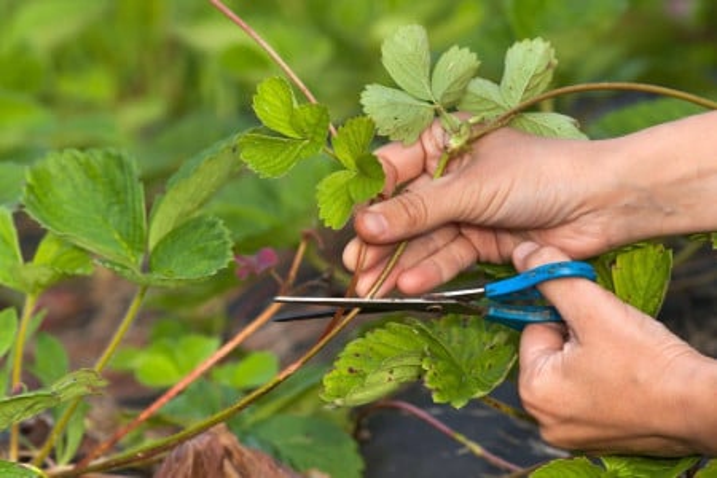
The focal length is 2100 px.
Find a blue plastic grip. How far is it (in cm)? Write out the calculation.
Location: (537, 278)
Edges: (486, 293), (591, 266)
Size in the image = sqrt((591 - 486)^2 + (293 - 266)^2) = 108 px
Actual size: about 5.8 cm
Depth = focal length * actual size / size in the image = 2100 * 5.8 / 108 = 112.8 cm
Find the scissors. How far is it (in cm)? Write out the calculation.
Location: (466, 300)
Edges: (274, 319), (596, 274)
Size in the image = sqrt((596 - 274)^2 + (319 - 274)^2) = 325 px
Actual size: about 17.6 cm
Depth = focal length * actual size / size in the image = 2100 * 17.6 / 325 = 113.7 cm
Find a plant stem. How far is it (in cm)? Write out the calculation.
Location: (201, 365)
Edges: (75, 469), (308, 242)
Size in the image = sqrt((308 - 75)^2 + (469 - 242)^2) = 325 px
Actual size: about 18.6 cm
Depth = focal length * actual size / size in the image = 2100 * 18.6 / 325 = 120.2 cm
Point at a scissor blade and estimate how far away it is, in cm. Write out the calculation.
Location: (386, 305)
Edges: (274, 300), (481, 309)
Size in the image = sqrt((481 - 274)^2 + (309 - 300)^2) = 207 px
Actual size: about 11.2 cm
Depth = focal length * actual size / size in the image = 2100 * 11.2 / 207 = 113.6 cm
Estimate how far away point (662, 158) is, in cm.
116.1
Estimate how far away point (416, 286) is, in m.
1.18
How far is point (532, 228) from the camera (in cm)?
119.2
